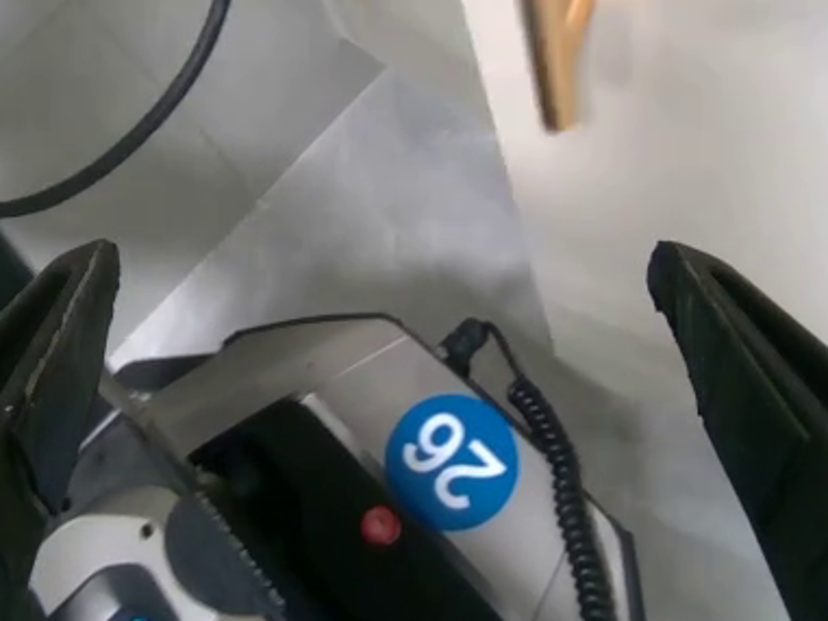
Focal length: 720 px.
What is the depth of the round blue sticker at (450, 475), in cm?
71.5
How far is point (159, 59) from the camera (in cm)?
74.5
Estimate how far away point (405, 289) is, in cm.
85.5
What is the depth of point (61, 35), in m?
0.664
